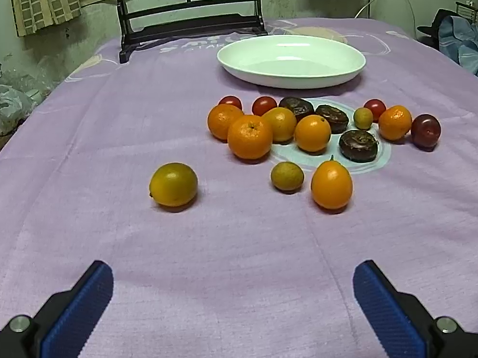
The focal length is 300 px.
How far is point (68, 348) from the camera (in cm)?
6.6
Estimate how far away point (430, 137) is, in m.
0.274
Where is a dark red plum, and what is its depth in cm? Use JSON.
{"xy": [425, 131], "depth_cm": 27.6}
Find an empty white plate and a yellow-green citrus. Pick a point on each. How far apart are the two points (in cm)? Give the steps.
Empty white plate: pixel (292, 77), depth ≈ 37.3 cm
Yellow-green citrus: pixel (174, 184), depth ≈ 23.8 cm
Difference in the image plane ≈ 18.8 cm
Depth difference = 37.3 − 23.8 = 13.5 cm
Straight-line distance = √(difference in the image plane² + depth difference²) = √(18.8² + 13.5²) = 23.1 cm
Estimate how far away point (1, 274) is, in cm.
19.2
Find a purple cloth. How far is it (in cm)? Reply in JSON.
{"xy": [232, 257], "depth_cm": 20.7}
